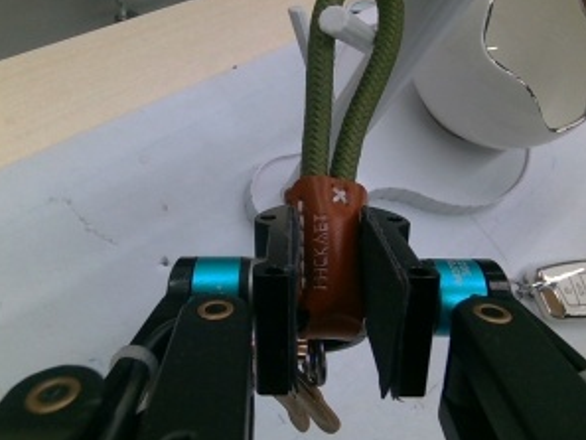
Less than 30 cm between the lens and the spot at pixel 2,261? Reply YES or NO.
YES.
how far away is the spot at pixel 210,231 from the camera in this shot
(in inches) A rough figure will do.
Around 10 in.
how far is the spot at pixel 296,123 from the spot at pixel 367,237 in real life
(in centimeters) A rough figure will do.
Around 21 cm.
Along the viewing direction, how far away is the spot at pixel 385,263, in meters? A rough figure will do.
Around 0.09 m.
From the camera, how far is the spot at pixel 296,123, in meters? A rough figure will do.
Around 0.30 m.
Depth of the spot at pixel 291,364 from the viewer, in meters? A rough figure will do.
Around 0.08 m.
